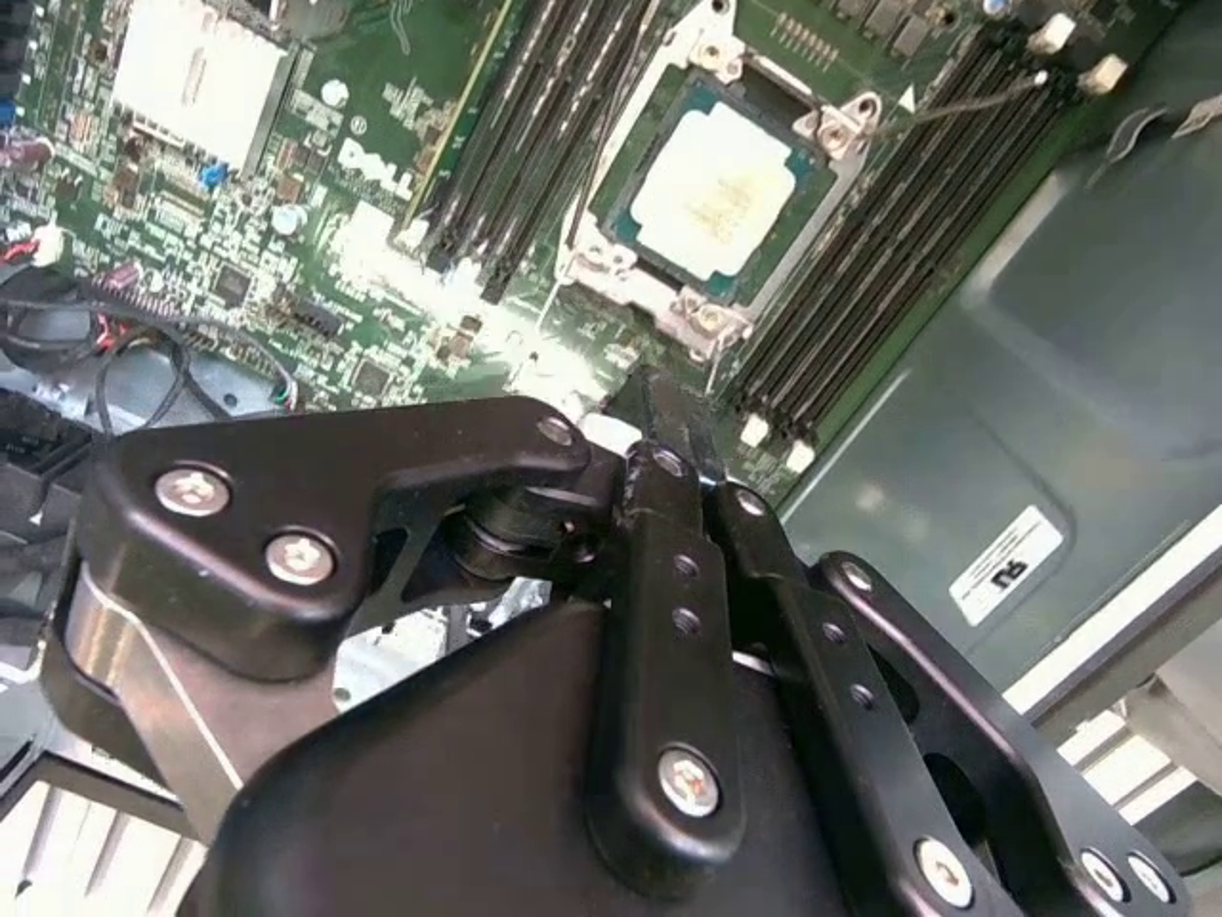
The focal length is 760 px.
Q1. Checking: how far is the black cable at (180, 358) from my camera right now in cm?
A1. Roughly 28.3cm.

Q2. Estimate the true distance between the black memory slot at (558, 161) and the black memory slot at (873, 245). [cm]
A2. Approximately 11.0cm.

